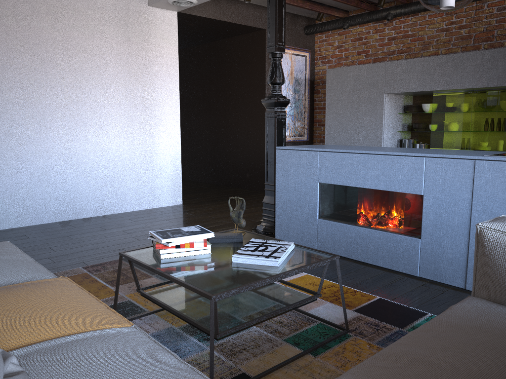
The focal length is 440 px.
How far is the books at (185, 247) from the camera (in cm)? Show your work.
Endpoints: (153, 247), (210, 246)
Real span ≈ 28.2 cm
Span in the image = √((210 - 153)² + (247 - 246)²) = 57 px
Depth = focal length × real span / span in the image = 440 × 28.2 / 57 = 217.7 cm
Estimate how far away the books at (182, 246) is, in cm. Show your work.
Endpoints: (154, 245), (208, 243)
Real span ≈ 26.7 cm
Span in the image = √((208 - 154)² + (245 - 243)²) = 54 px
Depth = focal length × real span / span in the image = 440 × 26.7 / 54 = 217.6 cm
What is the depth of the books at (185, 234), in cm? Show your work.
Endpoints: (155, 238), (212, 231)
Real span ≈ 28.4 cm
Span in the image = √((212 - 155)² + (238 - 231)²) = 57 px
Depth = focal length × real span / span in the image = 440 × 28.4 / 57 = 219.2 cm
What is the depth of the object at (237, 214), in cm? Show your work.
Endpoints: (236, 196), (236, 232)
Real span ≈ 20.6 cm
Span in the image = 232 - 196 = 36 px
Depth = focal length × real span / span in the image = 440 × 20.6 / 36 = 251.8 cm
